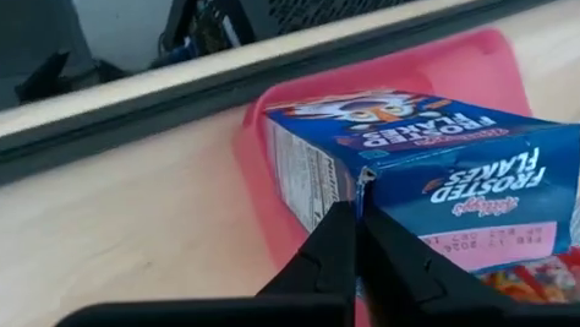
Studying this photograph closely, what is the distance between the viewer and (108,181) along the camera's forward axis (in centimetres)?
20.8

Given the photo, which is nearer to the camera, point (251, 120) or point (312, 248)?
point (312, 248)

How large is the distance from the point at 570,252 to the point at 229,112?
193 mm

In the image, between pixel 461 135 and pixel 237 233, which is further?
pixel 237 233

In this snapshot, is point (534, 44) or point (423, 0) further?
point (534, 44)

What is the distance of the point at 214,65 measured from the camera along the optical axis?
22.2 cm

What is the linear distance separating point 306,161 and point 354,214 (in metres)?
0.05

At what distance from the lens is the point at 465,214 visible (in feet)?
0.35

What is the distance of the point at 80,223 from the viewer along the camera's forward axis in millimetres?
202

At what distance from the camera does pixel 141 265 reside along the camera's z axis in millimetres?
213

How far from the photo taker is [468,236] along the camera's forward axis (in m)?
0.11

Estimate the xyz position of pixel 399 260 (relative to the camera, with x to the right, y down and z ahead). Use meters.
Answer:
(0.020, 0.018, 0.072)

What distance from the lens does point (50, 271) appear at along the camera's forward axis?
0.647 feet

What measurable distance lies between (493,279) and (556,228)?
0.350 ft

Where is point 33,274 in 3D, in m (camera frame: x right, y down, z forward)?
(-0.119, 0.052, 0.195)

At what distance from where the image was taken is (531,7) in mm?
333

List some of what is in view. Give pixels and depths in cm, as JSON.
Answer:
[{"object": "blue cereal box", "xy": [463, 173], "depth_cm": 10.4}]

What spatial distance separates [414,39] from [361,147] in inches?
7.76
